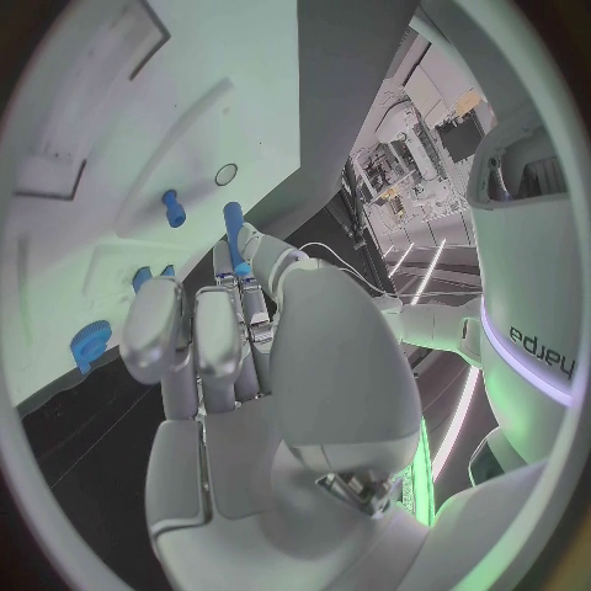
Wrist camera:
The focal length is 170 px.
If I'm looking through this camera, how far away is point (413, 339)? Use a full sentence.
The z-distance from the camera to point (413, 339) is 35.4 cm.
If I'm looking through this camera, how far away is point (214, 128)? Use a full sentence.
The z-distance from the camera to point (214, 128) is 8.2 cm.
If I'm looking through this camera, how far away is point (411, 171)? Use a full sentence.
The z-distance from the camera to point (411, 171) is 213.2 cm.
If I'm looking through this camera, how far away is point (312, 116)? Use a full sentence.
The z-distance from the camera to point (312, 116) is 13.5 cm.
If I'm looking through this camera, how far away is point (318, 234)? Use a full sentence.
The z-distance from the camera to point (318, 234) is 64.0 cm.
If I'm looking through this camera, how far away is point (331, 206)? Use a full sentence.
The z-distance from the camera to point (331, 206) is 65.4 cm.
